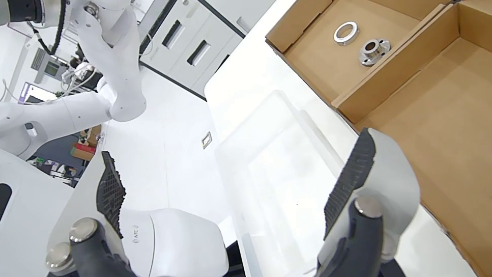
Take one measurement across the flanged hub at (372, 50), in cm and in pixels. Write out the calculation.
Physical size: about 5.7 cm
Edge pixels: (360, 62), (385, 39)
Apparent size = sqrt((385 - 360)^2 + (62 - 39)^2) = 34 px
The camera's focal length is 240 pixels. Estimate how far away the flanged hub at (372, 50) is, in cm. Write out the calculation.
Distance = focal length * physical size / apparent size = 240 * 5.7 / 34 = 40.2 cm
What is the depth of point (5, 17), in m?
0.30
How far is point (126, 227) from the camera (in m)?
0.48
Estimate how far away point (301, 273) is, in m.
0.39
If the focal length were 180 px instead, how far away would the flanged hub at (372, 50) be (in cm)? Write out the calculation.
Distance = focal length * physical size / apparent size = 180 * 5.7 / 34 = 30.2 cm
